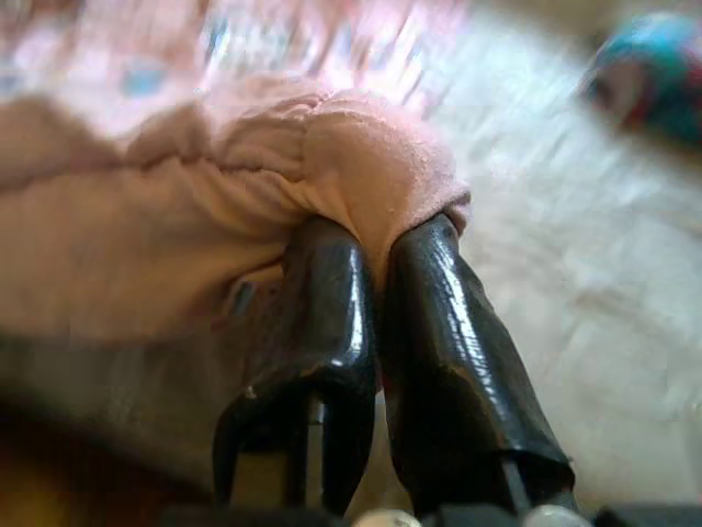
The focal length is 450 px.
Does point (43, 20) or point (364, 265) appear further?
point (43, 20)

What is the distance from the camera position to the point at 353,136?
0.271ft

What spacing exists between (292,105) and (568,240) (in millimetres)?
537

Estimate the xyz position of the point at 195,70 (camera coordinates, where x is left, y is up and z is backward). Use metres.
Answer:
(0.205, 0.253, -0.586)

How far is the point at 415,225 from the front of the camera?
2.83 inches

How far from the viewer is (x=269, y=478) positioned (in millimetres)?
66

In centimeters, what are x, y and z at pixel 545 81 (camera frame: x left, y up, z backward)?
(-39.3, 35.1, -85.8)

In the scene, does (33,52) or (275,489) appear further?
(33,52)

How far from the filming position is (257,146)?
9.5 centimetres

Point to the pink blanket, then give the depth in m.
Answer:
(362, 166), 0.080 m

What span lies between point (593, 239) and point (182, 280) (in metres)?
0.576

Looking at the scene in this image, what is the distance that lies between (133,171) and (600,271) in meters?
0.544

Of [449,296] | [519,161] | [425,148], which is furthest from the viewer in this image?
[519,161]

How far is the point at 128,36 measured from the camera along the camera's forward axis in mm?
587

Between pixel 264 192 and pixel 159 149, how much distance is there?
0.035 metres

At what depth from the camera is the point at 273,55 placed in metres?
0.654

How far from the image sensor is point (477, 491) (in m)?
0.070

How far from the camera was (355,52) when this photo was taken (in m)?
0.722
